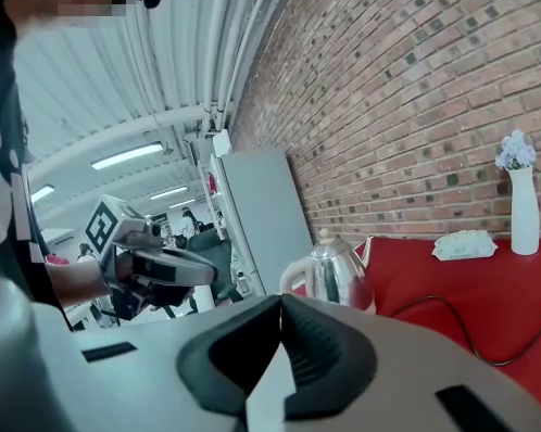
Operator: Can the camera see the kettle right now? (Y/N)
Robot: Y
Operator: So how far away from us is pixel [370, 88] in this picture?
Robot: 0.537m
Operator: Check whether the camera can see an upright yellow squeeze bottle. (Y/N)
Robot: N
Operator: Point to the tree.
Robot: No tree in this image
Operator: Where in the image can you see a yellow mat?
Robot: Yellow mat not visible
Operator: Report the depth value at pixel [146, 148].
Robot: 2.201m
